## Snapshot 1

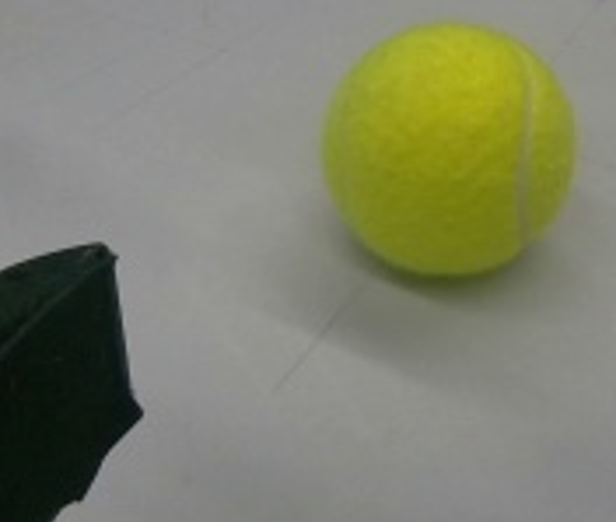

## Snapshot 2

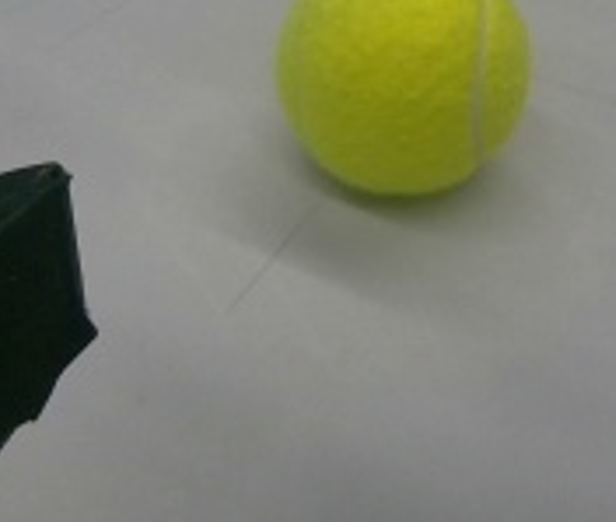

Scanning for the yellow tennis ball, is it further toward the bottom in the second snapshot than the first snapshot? no
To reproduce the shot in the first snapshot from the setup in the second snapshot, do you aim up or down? up
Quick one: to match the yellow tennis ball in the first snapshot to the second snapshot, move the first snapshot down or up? up
